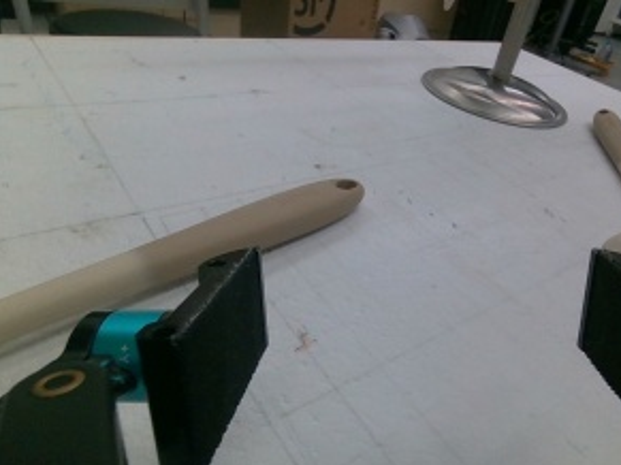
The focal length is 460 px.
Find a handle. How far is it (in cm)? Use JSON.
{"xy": [280, 218], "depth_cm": 20.7}
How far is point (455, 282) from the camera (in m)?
0.220
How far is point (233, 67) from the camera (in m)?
0.396
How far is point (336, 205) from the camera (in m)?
0.230
